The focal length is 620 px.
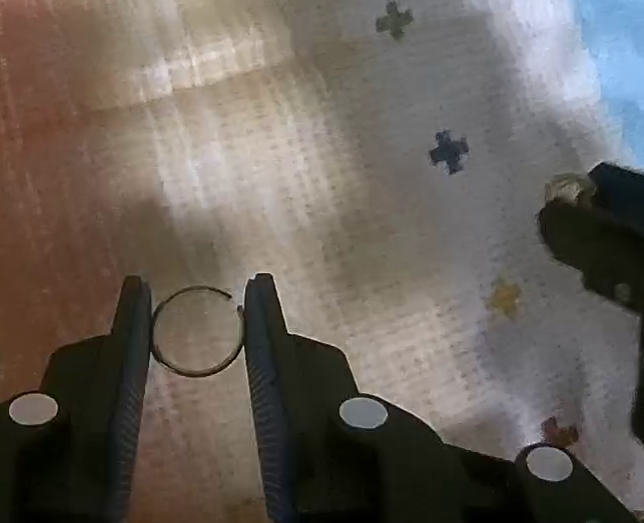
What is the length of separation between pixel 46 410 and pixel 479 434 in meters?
0.162

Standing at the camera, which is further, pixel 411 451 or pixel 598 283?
pixel 598 283

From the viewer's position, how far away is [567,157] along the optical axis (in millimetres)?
233

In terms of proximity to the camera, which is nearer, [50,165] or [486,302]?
[50,165]

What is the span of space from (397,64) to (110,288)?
0.435ft

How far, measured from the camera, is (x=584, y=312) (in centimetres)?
22.1

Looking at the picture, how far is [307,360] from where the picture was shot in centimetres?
10.0

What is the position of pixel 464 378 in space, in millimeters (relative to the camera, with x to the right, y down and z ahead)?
(50, 41, 207)

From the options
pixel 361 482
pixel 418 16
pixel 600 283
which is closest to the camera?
pixel 361 482

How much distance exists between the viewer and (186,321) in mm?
190

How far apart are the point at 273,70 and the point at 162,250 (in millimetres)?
77

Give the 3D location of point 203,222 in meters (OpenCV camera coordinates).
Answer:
(-0.038, -0.013, 0.198)

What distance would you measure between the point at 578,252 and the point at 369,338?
7.7 centimetres

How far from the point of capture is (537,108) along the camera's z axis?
0.768 feet

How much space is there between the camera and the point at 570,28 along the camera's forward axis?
0.244m

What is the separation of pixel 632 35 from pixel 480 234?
13.6 centimetres

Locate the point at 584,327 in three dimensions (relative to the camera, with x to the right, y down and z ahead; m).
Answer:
(0.100, 0.028, 0.220)

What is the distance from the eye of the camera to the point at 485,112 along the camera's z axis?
0.751ft

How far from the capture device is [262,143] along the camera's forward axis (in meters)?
0.208

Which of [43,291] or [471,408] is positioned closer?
[43,291]

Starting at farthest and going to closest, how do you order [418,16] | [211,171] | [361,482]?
1. [418,16]
2. [211,171]
3. [361,482]

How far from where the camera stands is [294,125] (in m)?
0.212

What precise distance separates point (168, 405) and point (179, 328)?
0.081 feet
